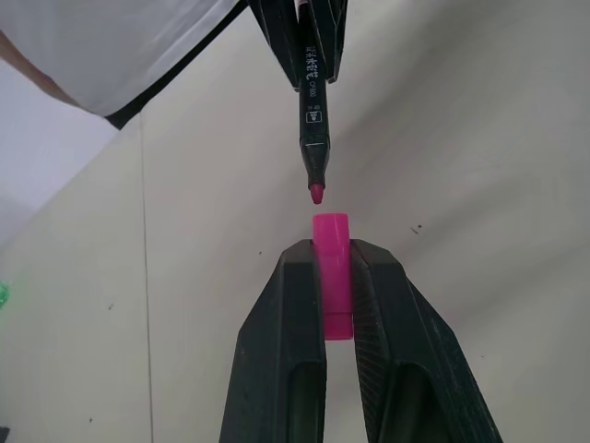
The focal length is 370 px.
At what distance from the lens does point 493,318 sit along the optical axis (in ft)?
0.50

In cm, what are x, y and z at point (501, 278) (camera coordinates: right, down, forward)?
(9.0, 2.4, 15.7)

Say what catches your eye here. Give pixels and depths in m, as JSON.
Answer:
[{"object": "marker", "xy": [312, 120], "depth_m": 0.134}, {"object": "cap", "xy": [331, 268], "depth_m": 0.092}]

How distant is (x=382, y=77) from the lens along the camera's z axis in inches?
10.15

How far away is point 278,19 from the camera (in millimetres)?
134

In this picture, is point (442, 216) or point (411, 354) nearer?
point (411, 354)

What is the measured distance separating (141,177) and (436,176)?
351 millimetres

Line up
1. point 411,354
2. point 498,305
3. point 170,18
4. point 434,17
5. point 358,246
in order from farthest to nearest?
point 170,18, point 434,17, point 498,305, point 358,246, point 411,354

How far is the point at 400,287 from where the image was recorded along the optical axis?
7.2cm

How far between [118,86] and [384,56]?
512 mm

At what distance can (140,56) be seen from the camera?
575mm

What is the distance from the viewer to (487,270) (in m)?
0.16

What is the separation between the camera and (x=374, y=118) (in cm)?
24.2

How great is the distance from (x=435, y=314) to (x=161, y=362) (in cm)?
24.4

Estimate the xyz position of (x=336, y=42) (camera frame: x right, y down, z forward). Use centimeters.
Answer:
(1.6, -6.8, 13.7)

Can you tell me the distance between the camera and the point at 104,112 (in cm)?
65.6

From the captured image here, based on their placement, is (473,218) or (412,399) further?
(473,218)

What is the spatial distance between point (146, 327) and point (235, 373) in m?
0.26
